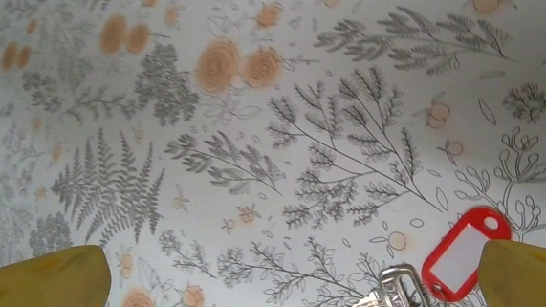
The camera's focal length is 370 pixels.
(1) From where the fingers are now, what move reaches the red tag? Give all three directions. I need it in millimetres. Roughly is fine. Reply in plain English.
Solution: 74 mm right, 68 mm down and 56 mm forward in the gripper frame.
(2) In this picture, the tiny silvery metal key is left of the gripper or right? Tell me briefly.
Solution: The tiny silvery metal key? right.
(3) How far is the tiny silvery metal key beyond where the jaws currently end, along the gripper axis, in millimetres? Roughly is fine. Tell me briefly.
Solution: 59 mm along the approach axis.
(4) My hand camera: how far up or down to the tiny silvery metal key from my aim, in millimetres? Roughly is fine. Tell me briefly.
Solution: 88 mm down relative to the gripper axis.
